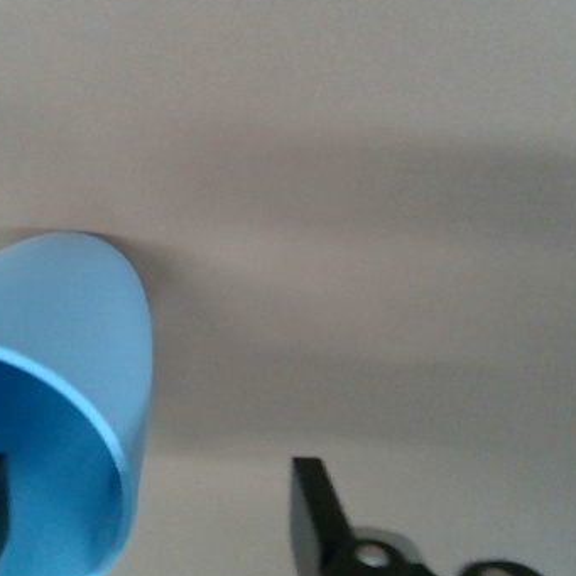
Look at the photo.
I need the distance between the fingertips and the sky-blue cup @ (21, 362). about 0.059 m
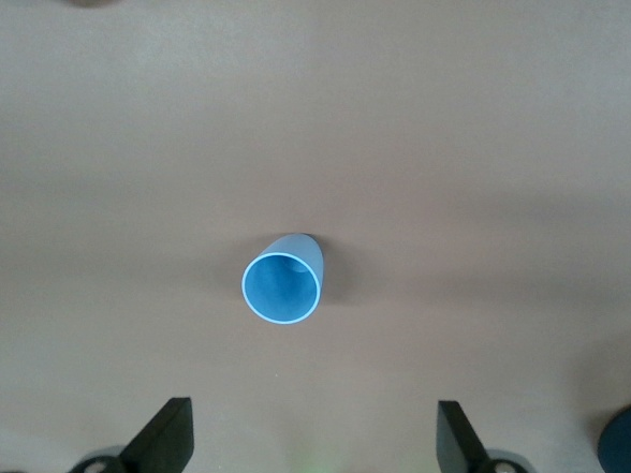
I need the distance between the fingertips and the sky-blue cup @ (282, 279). about 0.334 m
